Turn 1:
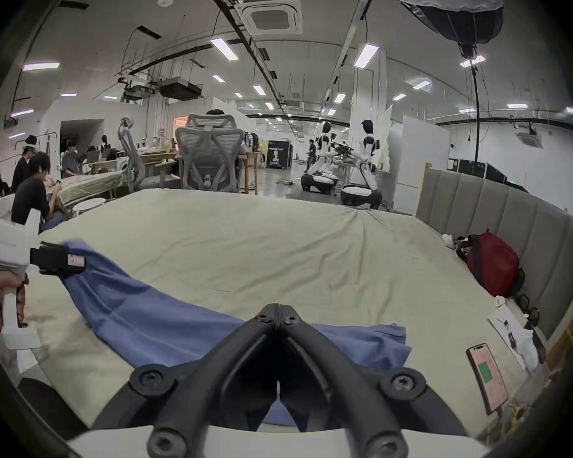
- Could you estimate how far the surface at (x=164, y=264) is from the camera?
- 14.5 inches
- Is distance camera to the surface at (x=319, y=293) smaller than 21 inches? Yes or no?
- yes
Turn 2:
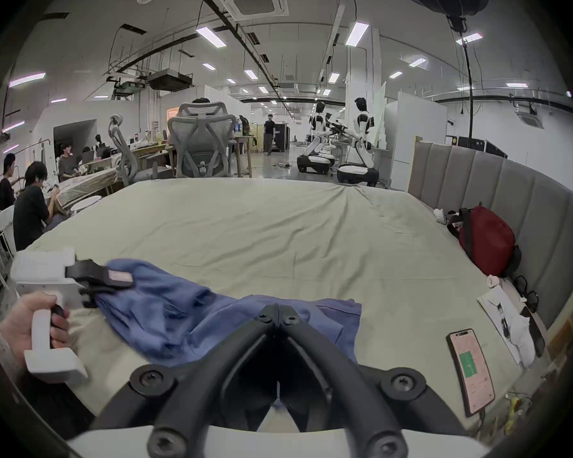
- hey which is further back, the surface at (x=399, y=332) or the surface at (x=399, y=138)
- the surface at (x=399, y=138)
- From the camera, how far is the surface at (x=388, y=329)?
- 9.2 inches
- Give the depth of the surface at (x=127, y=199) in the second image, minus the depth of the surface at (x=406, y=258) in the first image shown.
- 8.0 inches
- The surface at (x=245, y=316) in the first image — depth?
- 11.0 inches
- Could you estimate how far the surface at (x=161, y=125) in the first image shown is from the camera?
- 214.9 inches
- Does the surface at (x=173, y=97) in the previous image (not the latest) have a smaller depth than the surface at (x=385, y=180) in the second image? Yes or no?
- no
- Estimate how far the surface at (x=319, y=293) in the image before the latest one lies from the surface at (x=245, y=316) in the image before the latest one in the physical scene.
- 6.2 inches
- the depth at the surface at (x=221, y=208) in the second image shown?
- 24.4 inches
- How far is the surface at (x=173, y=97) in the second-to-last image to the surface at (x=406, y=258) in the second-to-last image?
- 321.6 inches
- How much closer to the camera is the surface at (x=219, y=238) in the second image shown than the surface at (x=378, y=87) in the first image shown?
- 147.1 inches
